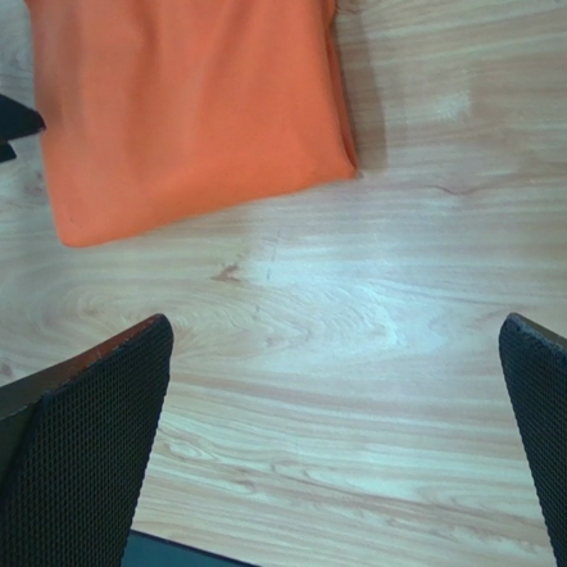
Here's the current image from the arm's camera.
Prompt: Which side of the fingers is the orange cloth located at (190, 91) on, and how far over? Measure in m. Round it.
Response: About 0.09 m left, I think.

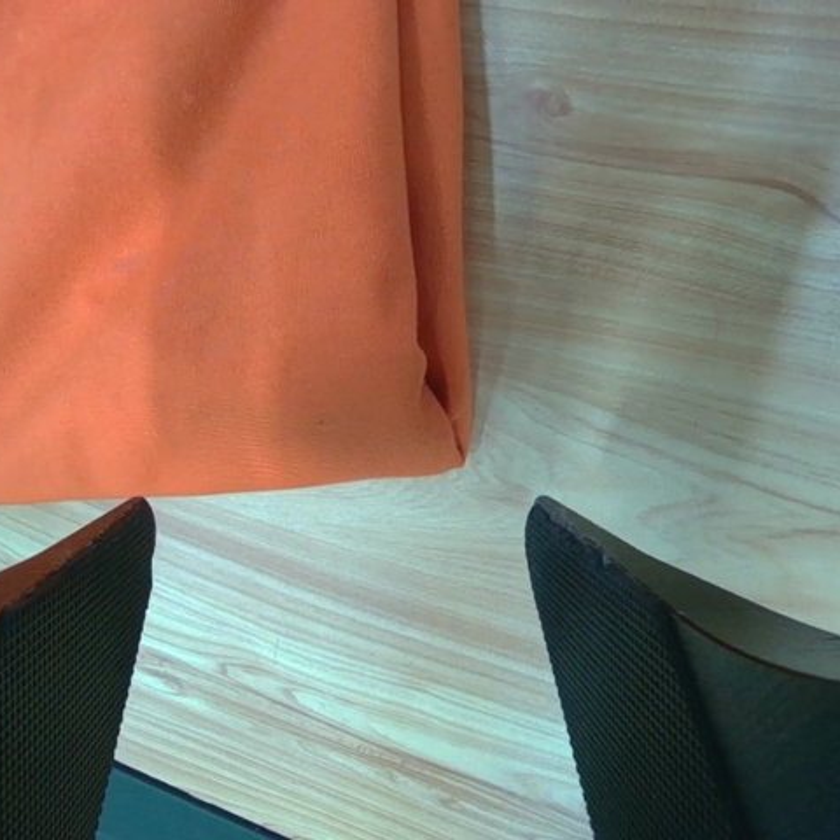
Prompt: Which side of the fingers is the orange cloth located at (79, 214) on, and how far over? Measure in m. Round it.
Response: About 0.06 m left, I think.

